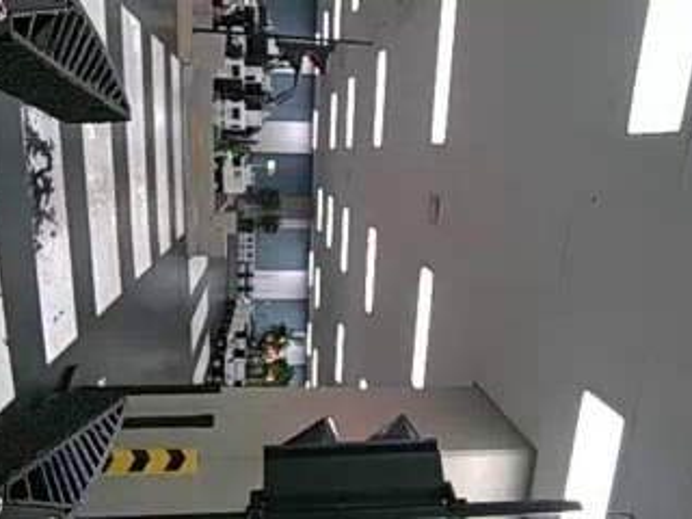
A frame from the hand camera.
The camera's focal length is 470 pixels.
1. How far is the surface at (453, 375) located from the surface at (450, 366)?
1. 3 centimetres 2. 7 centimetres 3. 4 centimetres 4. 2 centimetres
2
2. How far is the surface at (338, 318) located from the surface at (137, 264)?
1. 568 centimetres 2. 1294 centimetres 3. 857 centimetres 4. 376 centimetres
1
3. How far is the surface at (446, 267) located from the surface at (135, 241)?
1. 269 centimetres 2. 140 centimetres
1
